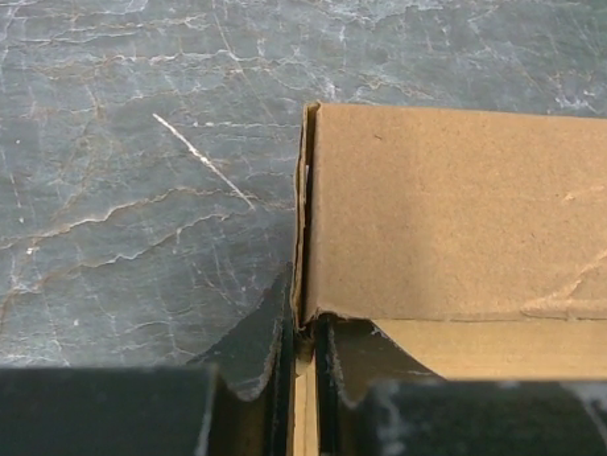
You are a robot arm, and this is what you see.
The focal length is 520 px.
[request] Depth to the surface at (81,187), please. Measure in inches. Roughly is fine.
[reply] About 9 in.
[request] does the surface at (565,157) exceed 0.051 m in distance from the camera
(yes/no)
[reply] Yes.
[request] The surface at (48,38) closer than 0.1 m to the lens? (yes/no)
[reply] No.
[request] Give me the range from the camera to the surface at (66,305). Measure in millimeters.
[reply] That's 223 mm.
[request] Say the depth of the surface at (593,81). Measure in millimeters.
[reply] Somewhere near 378 mm.
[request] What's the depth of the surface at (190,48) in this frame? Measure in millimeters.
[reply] That's 278 mm.
